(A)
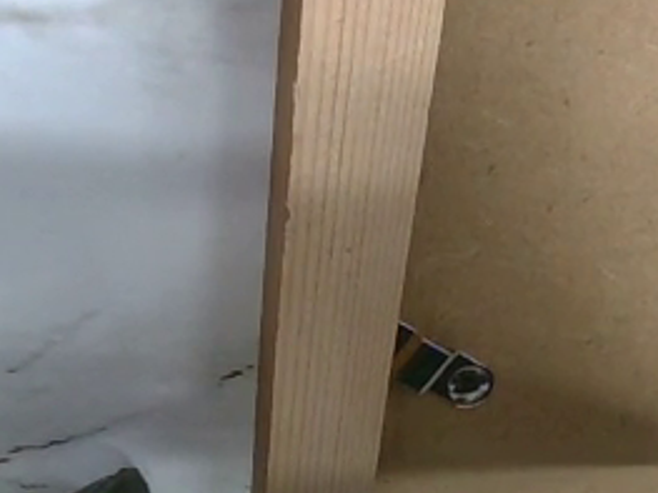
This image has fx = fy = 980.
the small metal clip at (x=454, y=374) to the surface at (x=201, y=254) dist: 0.040 m
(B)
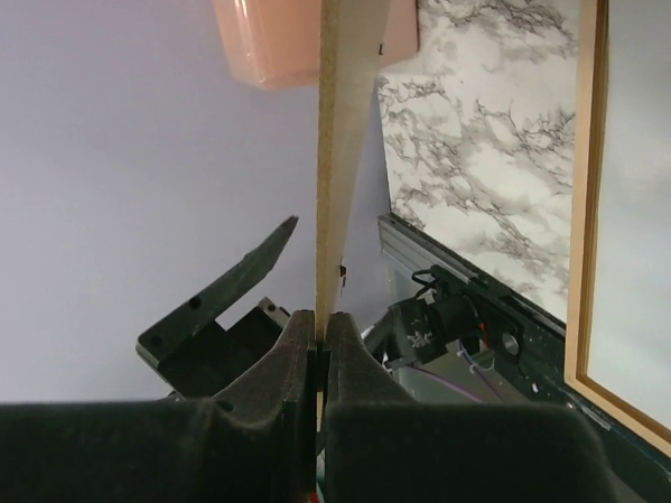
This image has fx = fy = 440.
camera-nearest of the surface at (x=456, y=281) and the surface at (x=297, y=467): the surface at (x=297, y=467)
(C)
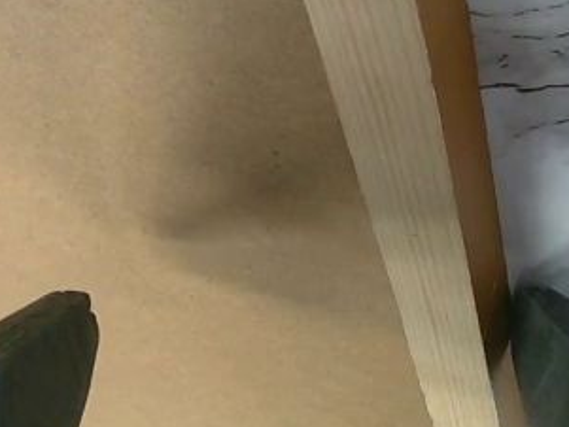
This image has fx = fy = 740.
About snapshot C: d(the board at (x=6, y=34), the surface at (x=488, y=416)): 0.119 m
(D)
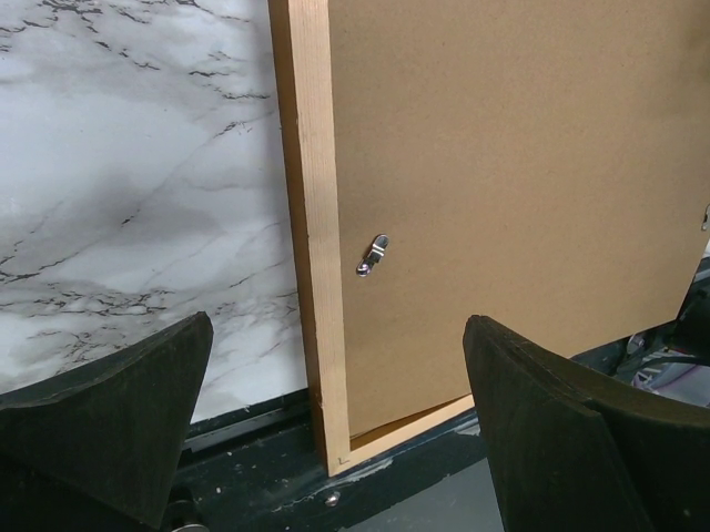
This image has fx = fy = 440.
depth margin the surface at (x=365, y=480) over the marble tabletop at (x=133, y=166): 0.154 m
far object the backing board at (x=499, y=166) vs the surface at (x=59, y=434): the backing board at (x=499, y=166)
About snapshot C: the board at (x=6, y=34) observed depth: 0.141 m
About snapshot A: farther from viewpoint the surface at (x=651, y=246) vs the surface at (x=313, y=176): the surface at (x=651, y=246)
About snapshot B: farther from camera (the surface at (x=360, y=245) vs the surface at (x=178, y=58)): the surface at (x=360, y=245)
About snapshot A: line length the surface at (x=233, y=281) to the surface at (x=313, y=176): 0.029 m
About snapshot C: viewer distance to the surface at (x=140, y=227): 0.168 m
